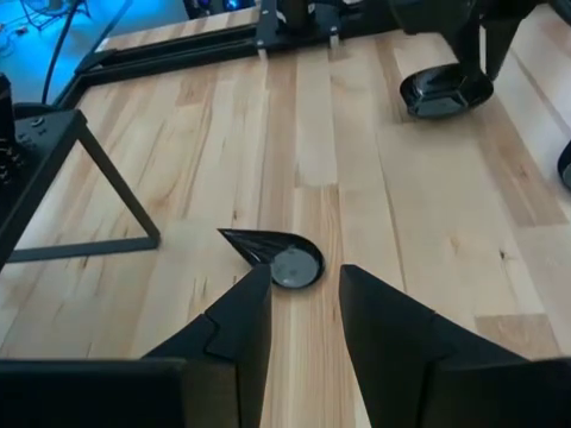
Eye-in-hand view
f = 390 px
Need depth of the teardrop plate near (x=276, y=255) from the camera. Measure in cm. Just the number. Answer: 32
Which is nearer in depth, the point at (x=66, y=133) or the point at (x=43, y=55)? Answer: point at (x=66, y=133)
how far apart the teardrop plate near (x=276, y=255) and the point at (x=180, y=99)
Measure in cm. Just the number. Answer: 33
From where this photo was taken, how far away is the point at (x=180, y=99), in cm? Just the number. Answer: 55
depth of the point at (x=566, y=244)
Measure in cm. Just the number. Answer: 30
